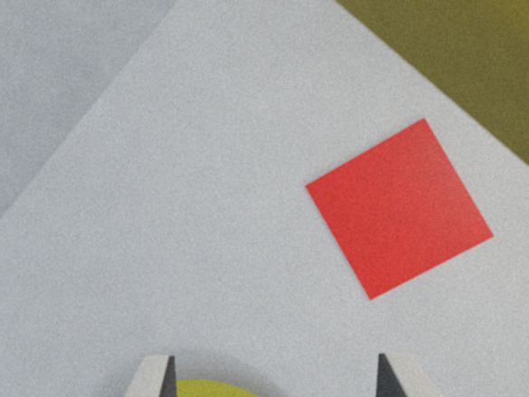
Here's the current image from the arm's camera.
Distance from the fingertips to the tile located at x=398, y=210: 0.26 m.
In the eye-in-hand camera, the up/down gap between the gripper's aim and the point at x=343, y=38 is 0.12 m up.
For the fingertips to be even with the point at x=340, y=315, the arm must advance 0.22 m.
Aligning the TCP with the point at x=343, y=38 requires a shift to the right.
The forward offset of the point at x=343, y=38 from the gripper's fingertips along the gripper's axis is 0.27 m.
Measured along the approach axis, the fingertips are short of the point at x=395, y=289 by 0.22 m.
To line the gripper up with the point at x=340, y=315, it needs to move 0.07 m right.
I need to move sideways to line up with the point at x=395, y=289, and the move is 0.11 m right.
